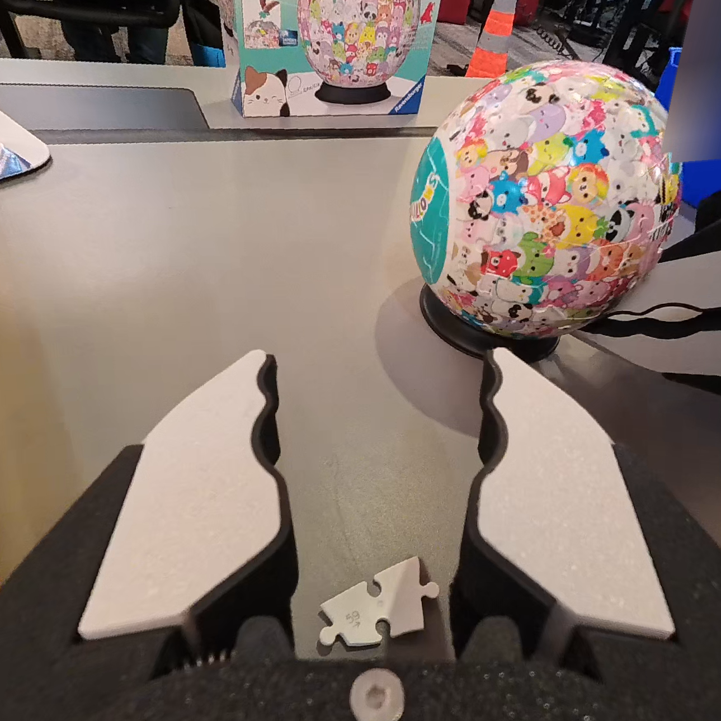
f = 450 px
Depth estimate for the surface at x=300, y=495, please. The depth is 18.8 cm.
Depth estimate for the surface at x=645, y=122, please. The depth is 17.7 cm.
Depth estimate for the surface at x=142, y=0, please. The depth is 146.9 cm.
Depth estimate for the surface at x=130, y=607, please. The depth is 6.2 cm.
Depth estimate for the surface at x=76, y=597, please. The depth is 6.3 cm.
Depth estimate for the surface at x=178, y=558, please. The depth is 6.8 cm.
